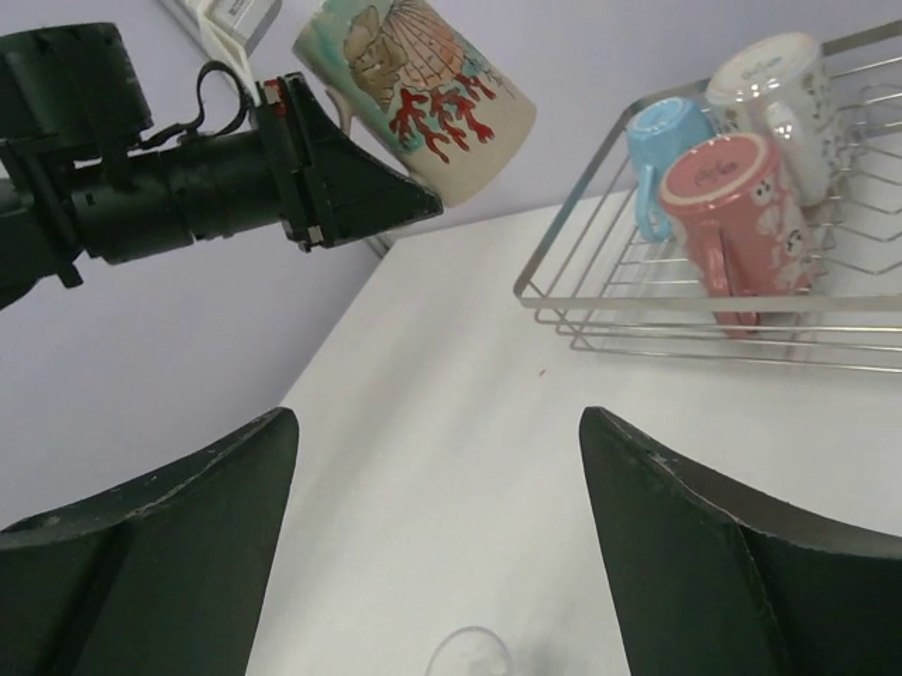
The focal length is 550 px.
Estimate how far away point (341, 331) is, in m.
0.934
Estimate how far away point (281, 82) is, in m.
0.306
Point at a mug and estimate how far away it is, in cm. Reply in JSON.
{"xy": [396, 69], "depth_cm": 30.4}
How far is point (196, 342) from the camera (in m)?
0.863
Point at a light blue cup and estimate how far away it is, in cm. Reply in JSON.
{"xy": [671, 126], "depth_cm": 49.2}
